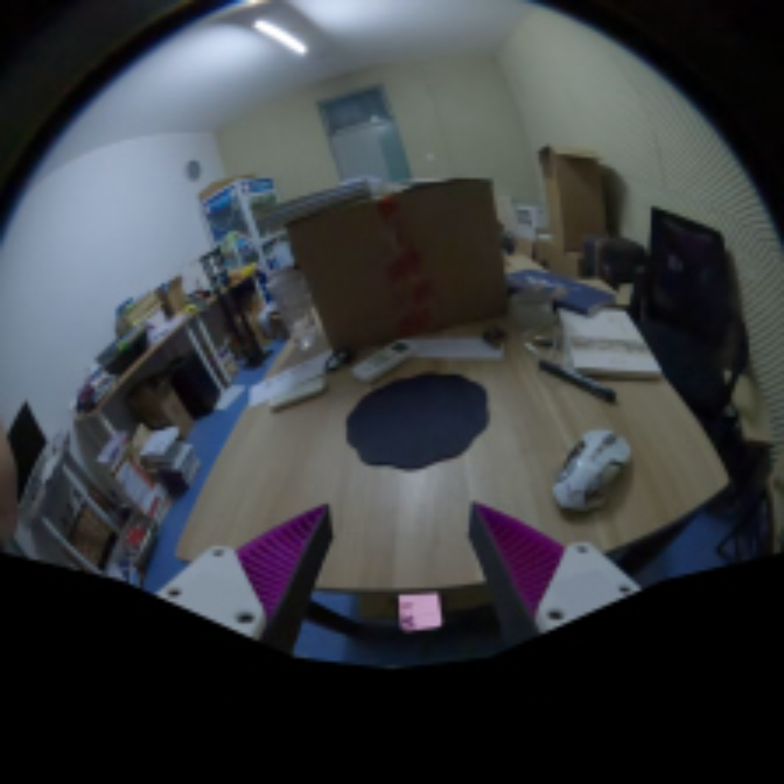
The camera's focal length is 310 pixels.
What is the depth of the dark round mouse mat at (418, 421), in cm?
45.7
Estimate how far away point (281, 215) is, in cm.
51.1
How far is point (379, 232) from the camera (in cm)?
52.9
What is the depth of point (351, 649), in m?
0.721
